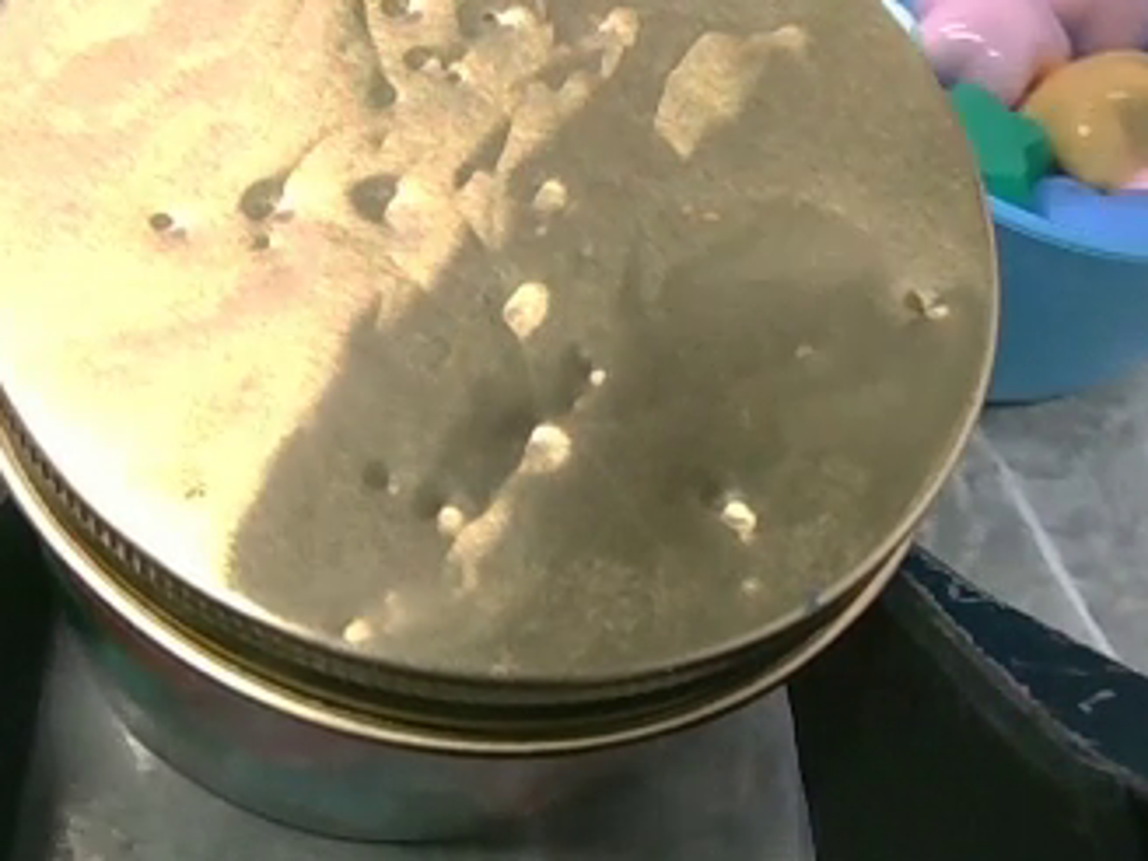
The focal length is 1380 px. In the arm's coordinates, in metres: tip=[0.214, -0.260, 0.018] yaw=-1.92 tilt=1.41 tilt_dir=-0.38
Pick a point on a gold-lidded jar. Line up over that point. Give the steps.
Gold-lidded jar: pixel (460, 246)
Spot straight below the gripper: (430, 507)
Offset right in the picture ≈ -0.006 m (measured in the arm's xy plane; from this camera angle, the point appears right of the landing spot)
Offset up in the picture ≈ -0.003 m
Picture right, in the arm's axes = (cos(yaw), sin(yaw)) = (cos(-1.92), sin(-1.92)) = (-0.342, -0.940)
Picture up, in the arm's axes = (-sin(yaw), cos(yaw)) = (0.940, -0.342)
Move = offset right × picture right + offset up × picture up = -0.006 × (-0.342, -0.940) + (-0.003) × (0.940, -0.342) = (-0.001, 0.007) m
Target = tip + move = (0.214, -0.260) + (-0.001, 0.007) = (0.213, -0.253) m
Length of the move = √((-0.001)² + 0.007²) = 0.007 m
Already lined up (within 0.02 m)? 0.007 < 0.02, so yes
